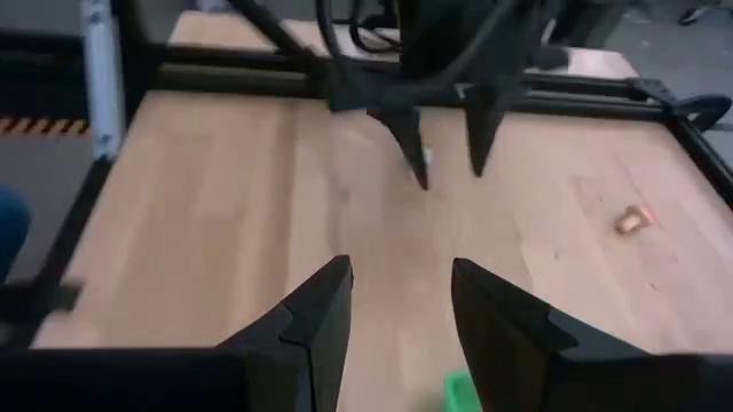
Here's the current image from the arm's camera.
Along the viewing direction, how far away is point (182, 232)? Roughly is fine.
Somewhere near 34 cm.
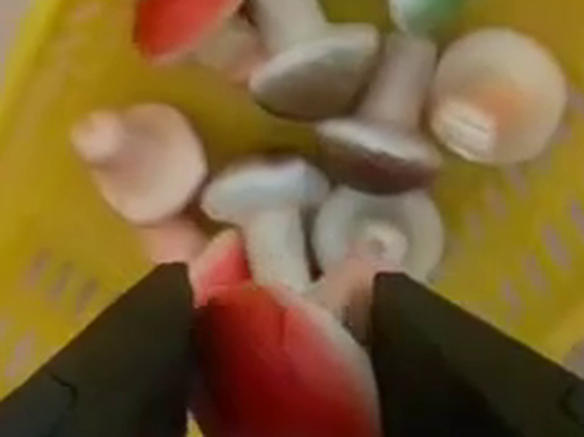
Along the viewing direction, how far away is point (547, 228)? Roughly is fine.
Somewhere near 17 cm.
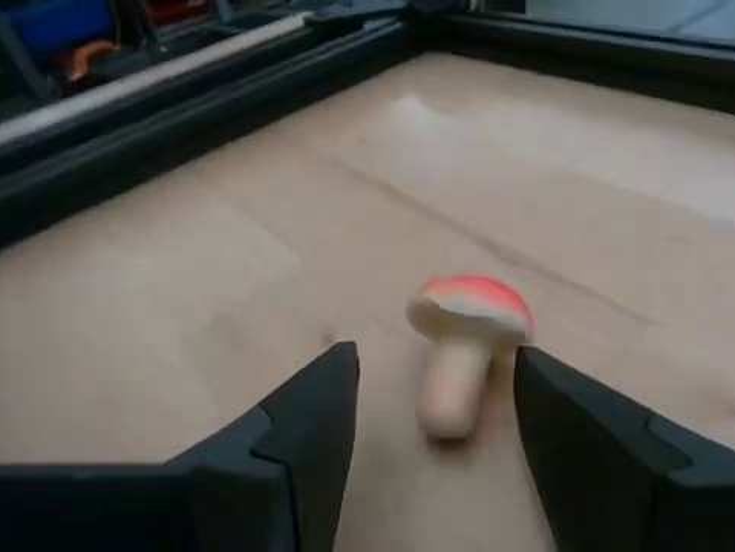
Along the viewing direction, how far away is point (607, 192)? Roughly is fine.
Somewhere near 14 cm.
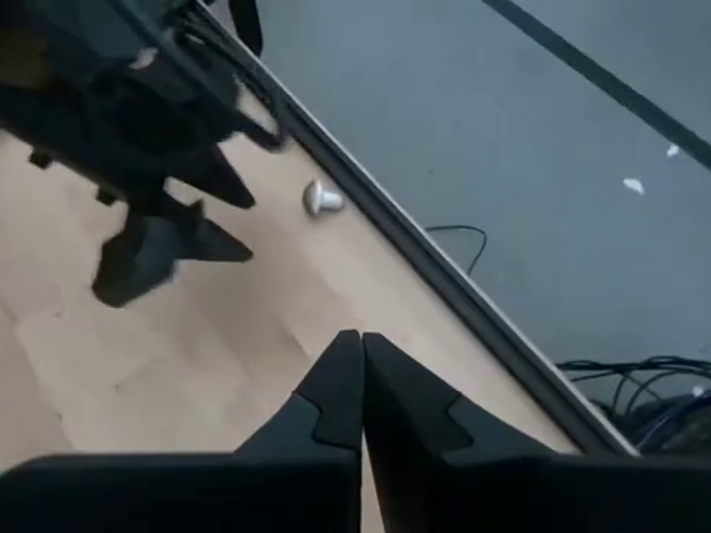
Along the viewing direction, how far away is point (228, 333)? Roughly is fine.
Somewhere near 39 cm.
